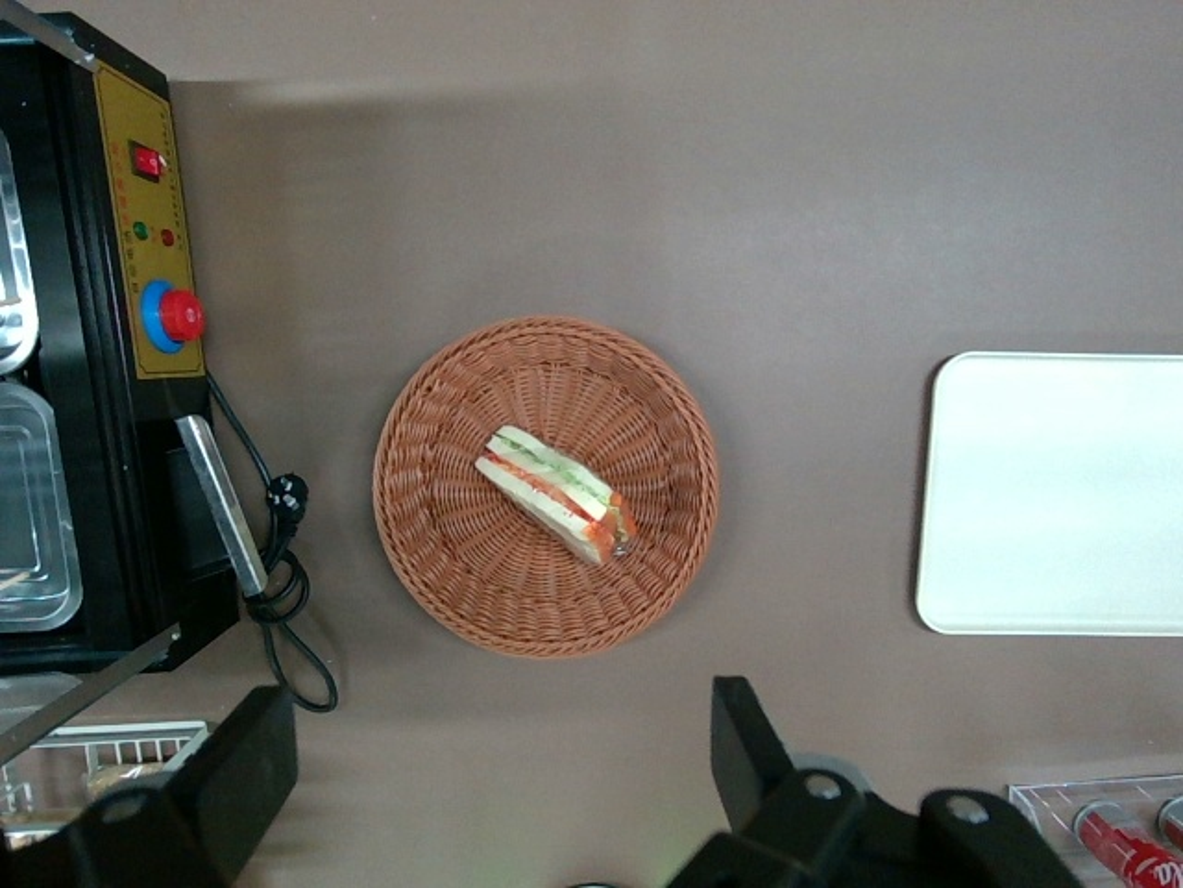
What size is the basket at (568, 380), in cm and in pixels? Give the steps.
Physical size ≈ 29.7 cm
Opposite edges: (374, 487), (718, 487)
Size in the image = 718 - 374 = 344 px
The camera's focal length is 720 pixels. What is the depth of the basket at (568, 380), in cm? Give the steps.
Distance = focal length × physical size / size in the image = 720 × 29.7 / 344 = 62.2 cm
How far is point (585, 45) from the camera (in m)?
0.62
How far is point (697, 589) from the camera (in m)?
0.68
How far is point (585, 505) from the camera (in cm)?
59.5
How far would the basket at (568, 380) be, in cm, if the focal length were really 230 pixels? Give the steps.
Distance = focal length × physical size / size in the image = 230 × 29.7 / 344 = 19.9 cm
